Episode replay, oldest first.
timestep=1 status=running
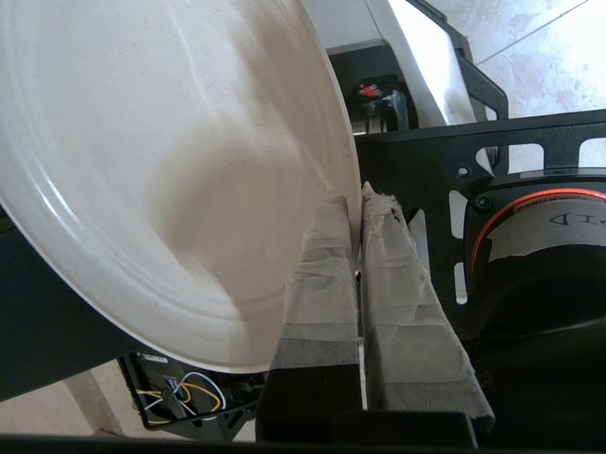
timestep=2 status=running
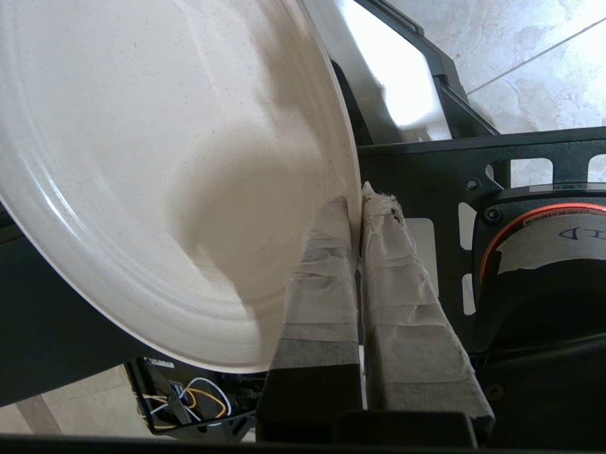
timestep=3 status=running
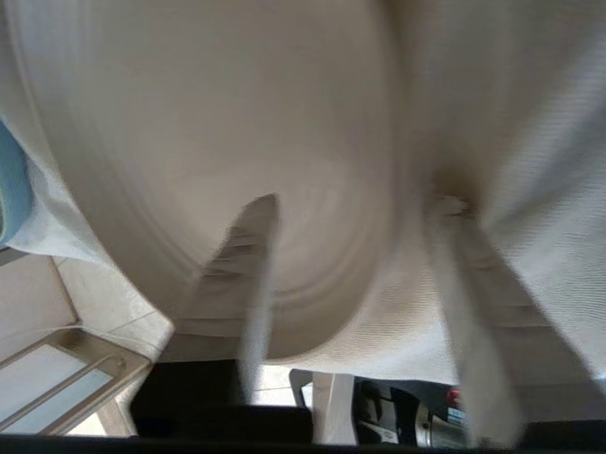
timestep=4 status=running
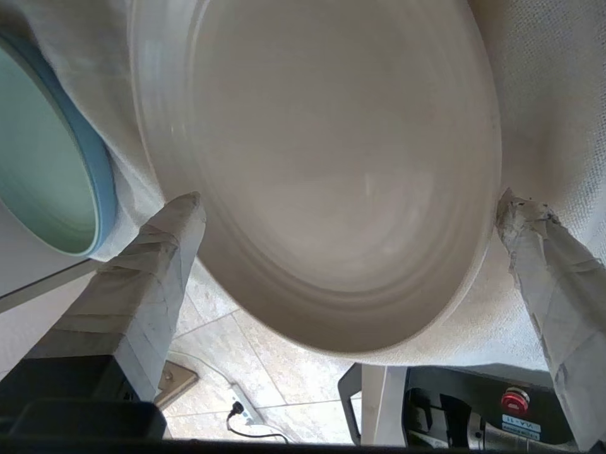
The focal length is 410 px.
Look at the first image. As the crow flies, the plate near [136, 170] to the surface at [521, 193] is 204 millimetres.
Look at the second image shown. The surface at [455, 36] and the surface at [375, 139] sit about 279 millimetres from each other.
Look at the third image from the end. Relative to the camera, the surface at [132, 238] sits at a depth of 230 millimetres.
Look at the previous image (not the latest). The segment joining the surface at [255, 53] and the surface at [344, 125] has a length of 43 millimetres.
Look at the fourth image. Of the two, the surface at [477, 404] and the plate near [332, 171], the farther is the surface at [477, 404].
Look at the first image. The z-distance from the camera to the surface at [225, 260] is 218 millimetres.
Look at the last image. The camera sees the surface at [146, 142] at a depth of 228 millimetres.
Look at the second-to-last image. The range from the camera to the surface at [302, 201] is 170 millimetres.
